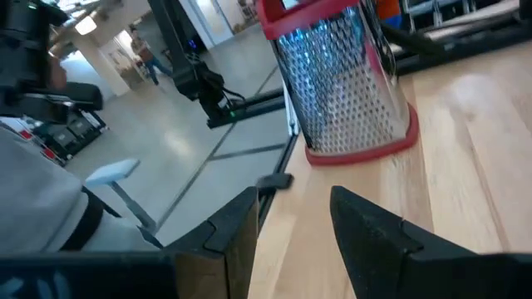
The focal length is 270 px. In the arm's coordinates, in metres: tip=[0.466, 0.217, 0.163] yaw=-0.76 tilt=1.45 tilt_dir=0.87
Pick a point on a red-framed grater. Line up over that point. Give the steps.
Red-framed grater: pixel (341, 75)
Spot straight below the gripper: below the picture
Gap right in the picture ≈ 0.064 m
Gap up in the picture ≈ 0.218 m
Picture right, in the arm's axes = (cos(yaw), sin(yaw)) = (cos(-0.76), sin(-0.76)) = (0.725, -0.689)
Picture up, in the arm's axes = (-sin(yaw), cos(yaw)) = (0.689, 0.725)
Move = gap right × picture right + gap up × picture up = 0.064 × (0.725, -0.689) + 0.218 × (0.689, 0.725) = (0.197, 0.114) m
Goal = tip + move = (0.466, 0.217) + (0.197, 0.114) = (0.663, 0.331) m
Length of the move = √(0.197² + 0.114²) = 0.228 m
Already lined up (within 0.02 m)? 0.228 ≥ 0.02, so no
